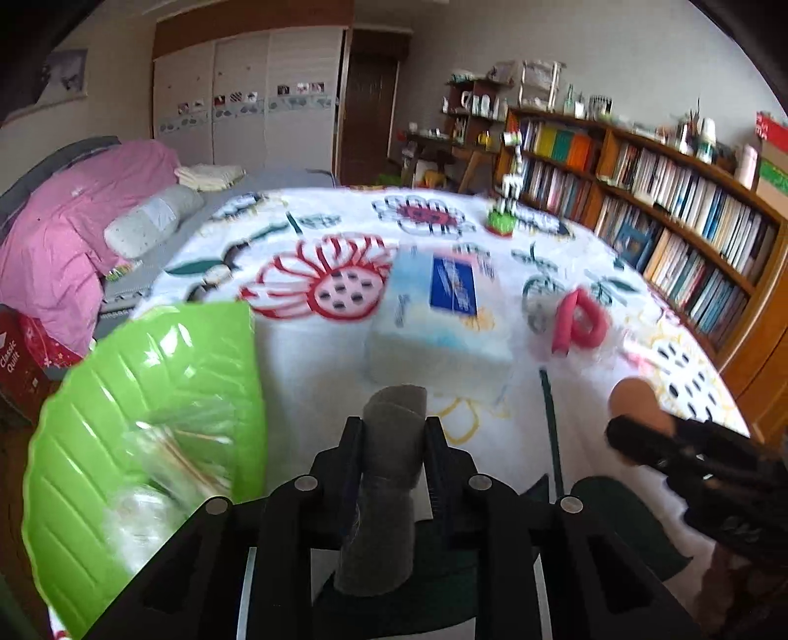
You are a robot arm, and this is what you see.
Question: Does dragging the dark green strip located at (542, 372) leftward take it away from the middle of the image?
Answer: no

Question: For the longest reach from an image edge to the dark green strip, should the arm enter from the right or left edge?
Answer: left

